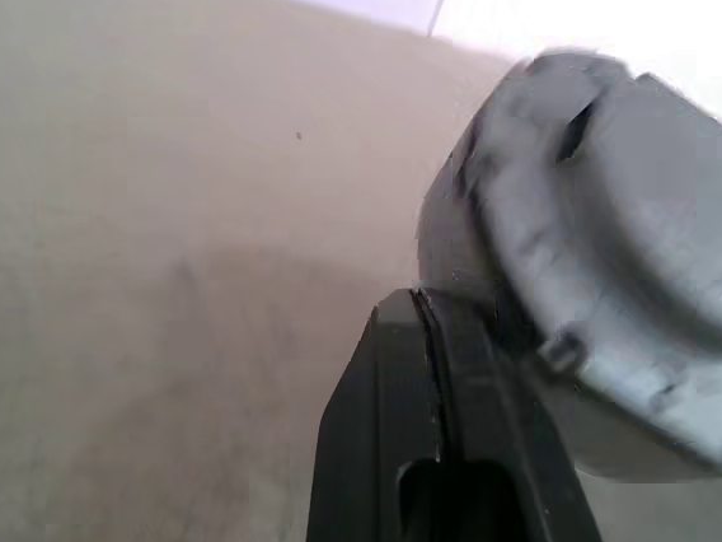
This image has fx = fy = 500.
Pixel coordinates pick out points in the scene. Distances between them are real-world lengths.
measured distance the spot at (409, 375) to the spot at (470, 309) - 17 millimetres
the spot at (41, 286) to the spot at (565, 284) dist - 145 millimetres
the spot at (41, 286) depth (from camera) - 148 millimetres
